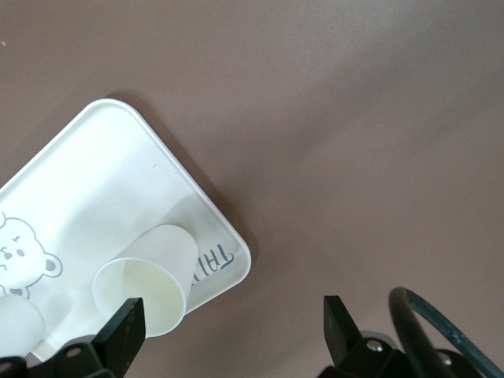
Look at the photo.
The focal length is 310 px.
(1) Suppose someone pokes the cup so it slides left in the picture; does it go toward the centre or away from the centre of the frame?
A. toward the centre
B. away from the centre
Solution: B
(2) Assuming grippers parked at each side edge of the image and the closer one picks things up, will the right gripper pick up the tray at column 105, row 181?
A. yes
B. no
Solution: B
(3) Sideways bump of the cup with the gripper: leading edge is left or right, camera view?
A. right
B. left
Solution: B
